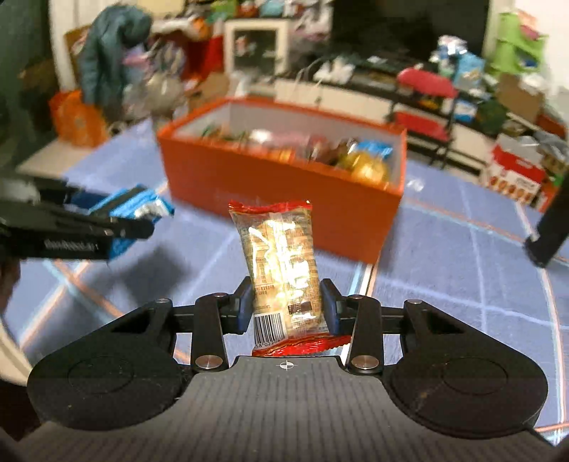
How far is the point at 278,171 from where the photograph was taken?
248mm

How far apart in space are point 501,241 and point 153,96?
2.204ft

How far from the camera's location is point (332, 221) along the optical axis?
0.265m

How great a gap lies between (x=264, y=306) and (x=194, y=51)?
1.911m

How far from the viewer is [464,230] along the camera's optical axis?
344 mm

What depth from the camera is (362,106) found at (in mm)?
1373

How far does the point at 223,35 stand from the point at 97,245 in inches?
76.10

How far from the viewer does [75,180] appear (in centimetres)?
39.1

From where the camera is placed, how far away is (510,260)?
30.0 cm

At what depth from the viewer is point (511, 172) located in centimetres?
102.9

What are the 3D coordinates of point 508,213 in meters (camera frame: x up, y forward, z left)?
(0.018, 0.387, -0.423)

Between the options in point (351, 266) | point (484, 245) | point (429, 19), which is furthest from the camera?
point (429, 19)

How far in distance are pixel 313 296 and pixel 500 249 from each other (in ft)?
1.217

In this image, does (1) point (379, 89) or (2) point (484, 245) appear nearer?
(2) point (484, 245)

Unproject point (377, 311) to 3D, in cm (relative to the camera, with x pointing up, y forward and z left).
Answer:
(-3.0, 8.5, -3.0)

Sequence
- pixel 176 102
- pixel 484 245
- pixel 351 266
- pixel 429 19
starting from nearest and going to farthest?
pixel 351 266 < pixel 484 245 < pixel 176 102 < pixel 429 19

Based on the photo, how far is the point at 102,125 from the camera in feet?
4.111

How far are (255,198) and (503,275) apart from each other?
353 mm

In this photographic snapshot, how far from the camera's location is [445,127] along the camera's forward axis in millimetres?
1106

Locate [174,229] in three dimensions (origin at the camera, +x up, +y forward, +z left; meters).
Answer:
(-0.008, 0.314, 0.146)

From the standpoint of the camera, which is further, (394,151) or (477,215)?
(477,215)

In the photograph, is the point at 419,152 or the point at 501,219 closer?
the point at 501,219

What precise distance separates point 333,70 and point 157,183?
1364 mm
